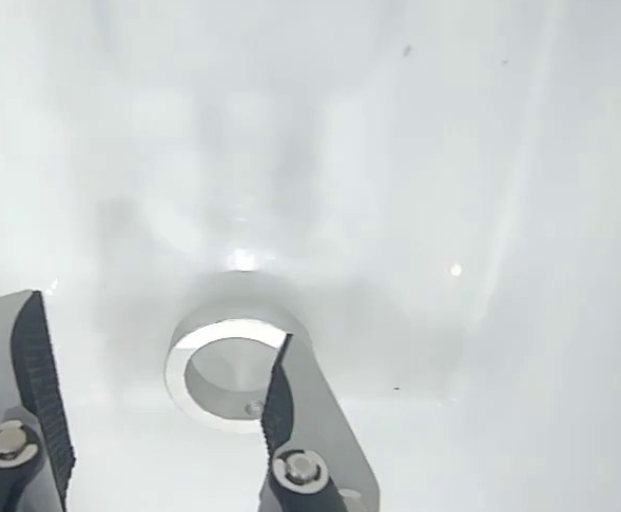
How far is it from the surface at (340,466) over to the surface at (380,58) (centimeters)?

That's roughly 9.8 centimetres.

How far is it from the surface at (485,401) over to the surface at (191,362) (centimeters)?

That's roughly 10.4 centimetres.

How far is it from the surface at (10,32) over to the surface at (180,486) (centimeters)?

That's roughly 18.1 centimetres.

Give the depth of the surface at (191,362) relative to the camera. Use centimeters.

About 16.8 centimetres from the camera.

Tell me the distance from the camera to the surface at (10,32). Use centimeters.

Somewhere near 12.5 centimetres.

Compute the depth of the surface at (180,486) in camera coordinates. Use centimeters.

Roughly 20.6 centimetres.

